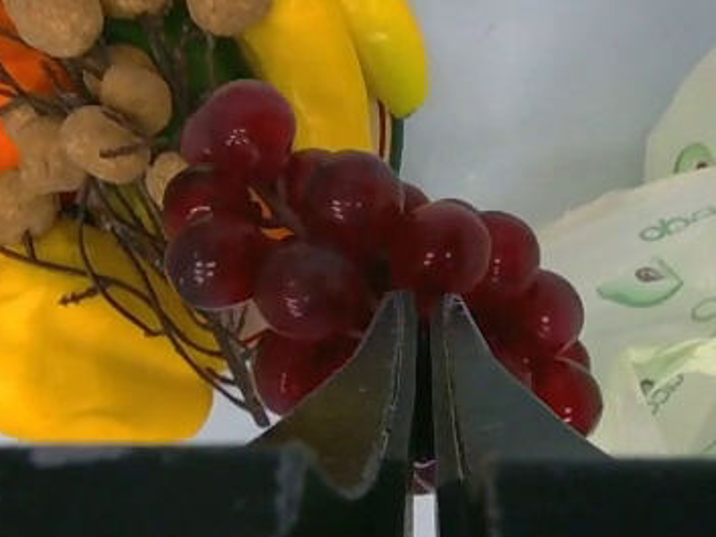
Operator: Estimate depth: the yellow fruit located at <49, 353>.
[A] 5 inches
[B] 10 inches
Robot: [B] 10 inches
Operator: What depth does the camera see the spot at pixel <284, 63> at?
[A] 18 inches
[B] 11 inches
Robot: [B] 11 inches
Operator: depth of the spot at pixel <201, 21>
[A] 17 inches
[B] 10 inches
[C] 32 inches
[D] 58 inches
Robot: [B] 10 inches
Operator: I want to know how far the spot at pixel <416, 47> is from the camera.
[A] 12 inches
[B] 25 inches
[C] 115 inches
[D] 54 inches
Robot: [A] 12 inches
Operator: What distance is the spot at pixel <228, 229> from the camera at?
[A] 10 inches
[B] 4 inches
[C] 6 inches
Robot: [C] 6 inches
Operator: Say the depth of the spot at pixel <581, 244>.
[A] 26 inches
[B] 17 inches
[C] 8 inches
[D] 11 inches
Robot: [D] 11 inches
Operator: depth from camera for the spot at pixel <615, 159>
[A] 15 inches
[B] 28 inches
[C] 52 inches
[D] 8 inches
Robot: [A] 15 inches
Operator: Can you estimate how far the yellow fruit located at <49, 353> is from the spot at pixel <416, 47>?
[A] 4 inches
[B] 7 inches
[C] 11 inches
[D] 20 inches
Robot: [B] 7 inches
